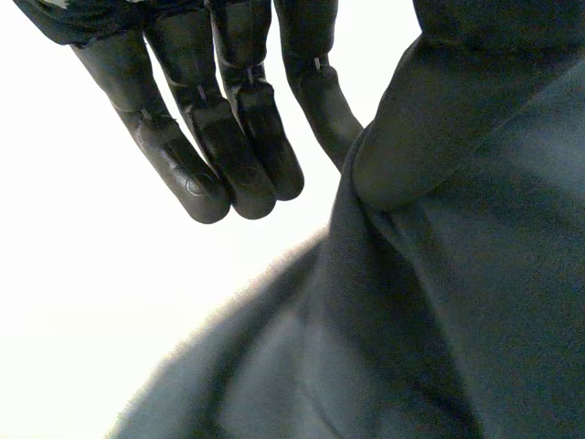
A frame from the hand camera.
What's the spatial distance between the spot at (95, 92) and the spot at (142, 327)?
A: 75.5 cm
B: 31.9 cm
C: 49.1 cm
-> B
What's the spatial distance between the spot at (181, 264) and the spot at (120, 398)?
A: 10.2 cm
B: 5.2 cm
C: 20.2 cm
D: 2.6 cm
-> C
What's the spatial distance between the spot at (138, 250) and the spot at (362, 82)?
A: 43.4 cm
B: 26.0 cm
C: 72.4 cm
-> A
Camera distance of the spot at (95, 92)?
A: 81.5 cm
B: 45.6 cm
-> B
